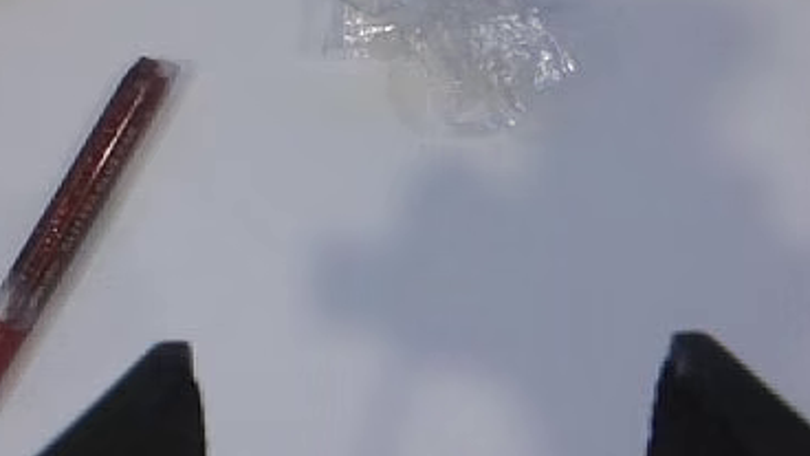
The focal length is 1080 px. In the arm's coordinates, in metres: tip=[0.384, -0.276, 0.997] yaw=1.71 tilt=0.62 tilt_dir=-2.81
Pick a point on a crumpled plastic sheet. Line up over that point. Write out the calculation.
Crumpled plastic sheet: at (439, 9)
Where the gripper would land: (502, 347)
Offset right in the picture ≈ -0.019 m
Offset up in the picture ≈ 0.112 m
Picture right, in the arm's axes = (cos(yaw), sin(yaw)) = (cos(1.71), sin(1.71)) = (-0.139, 0.990)
Picture up, in the arm's axes = (-sin(yaw), cos(yaw)) = (-0.990, -0.139)
Move = offset right * picture right + offset up * picture up = -0.019 * (-0.139, 0.990) + 0.112 * (-0.990, -0.139) = (-0.108, -0.034) m
Target = tip + move = (0.384, -0.276) + (-0.108, -0.034) = (0.276, -0.310) m
Distance to move = sqrt((-0.108)^2 + (-0.034)^2) = 0.113 m
Lined up before moving (within 0.02 m)? 0.113 >= 0.02, so no
